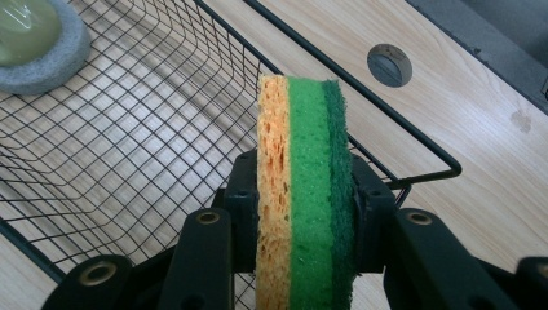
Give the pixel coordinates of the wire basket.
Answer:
[131,129]

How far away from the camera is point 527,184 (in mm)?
274

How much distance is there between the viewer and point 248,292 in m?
0.198

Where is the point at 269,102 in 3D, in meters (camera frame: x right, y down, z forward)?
(-0.001, -0.016, 0.084)

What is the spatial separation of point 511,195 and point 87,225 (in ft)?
1.190

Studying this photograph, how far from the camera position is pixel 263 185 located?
0.253 feet

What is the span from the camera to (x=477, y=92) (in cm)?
29.3

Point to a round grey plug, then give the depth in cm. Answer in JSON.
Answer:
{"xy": [389, 66], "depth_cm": 29.3}

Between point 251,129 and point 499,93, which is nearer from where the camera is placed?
point 251,129

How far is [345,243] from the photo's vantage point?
0.073 meters

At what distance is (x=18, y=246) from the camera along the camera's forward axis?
4.42 inches

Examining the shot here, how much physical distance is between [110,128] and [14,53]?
71mm

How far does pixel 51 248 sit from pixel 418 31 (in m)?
0.377

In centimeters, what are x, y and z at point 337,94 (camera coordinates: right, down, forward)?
(2.0, -1.8, 8.6)

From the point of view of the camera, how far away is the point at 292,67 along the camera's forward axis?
25.6cm

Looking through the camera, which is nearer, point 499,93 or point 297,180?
point 297,180

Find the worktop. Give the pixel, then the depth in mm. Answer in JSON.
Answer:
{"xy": [467, 129], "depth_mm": 277}

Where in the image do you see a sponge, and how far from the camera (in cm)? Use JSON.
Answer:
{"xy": [304, 187], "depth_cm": 7.6}

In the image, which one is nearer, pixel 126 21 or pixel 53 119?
pixel 53 119

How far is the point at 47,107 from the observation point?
0.672 feet

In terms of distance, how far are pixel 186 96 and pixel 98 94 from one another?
6.5cm
